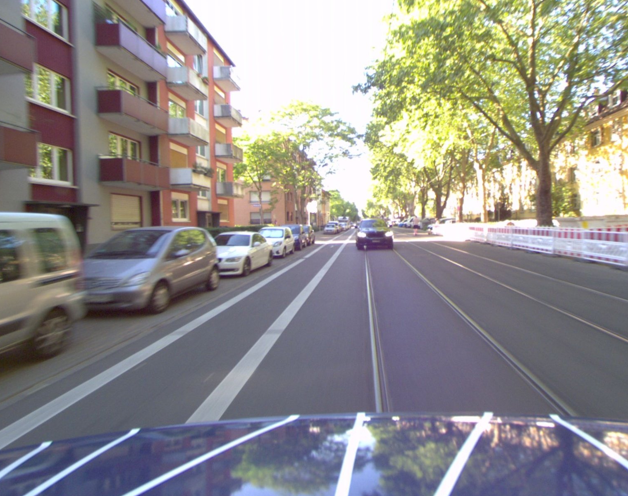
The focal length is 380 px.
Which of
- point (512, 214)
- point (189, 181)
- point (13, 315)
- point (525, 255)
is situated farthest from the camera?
point (512, 214)

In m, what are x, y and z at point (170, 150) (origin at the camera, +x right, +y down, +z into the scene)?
(-7.60, -5.35, 21.40)

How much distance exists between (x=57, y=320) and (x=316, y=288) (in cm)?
562

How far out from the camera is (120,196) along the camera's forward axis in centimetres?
1800

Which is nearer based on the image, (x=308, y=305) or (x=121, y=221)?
(x=308, y=305)

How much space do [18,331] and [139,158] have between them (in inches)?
652

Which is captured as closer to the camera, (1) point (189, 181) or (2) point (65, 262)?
(2) point (65, 262)

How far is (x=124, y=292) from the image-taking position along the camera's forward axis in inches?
276

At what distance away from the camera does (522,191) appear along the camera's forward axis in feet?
164

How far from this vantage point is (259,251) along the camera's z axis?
529 inches

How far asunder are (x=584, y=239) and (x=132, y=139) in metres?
19.6

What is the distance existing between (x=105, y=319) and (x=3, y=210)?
7861mm

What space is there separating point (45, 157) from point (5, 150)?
4.83m

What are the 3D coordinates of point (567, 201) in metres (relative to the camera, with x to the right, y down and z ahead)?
(25.78, -4.68, 34.80)

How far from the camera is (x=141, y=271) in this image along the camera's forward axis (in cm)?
725

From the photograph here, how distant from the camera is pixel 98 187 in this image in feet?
54.6

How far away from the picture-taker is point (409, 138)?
101ft

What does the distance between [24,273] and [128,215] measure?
593 inches

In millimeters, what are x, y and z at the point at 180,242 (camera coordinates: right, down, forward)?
(-2761, -164, 8551)

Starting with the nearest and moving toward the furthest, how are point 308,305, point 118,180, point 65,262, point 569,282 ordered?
point 65,262 < point 308,305 < point 569,282 < point 118,180

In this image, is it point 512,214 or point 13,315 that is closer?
point 13,315

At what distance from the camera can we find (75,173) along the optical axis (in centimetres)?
1566

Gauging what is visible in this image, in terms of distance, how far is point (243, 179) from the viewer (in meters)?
46.5
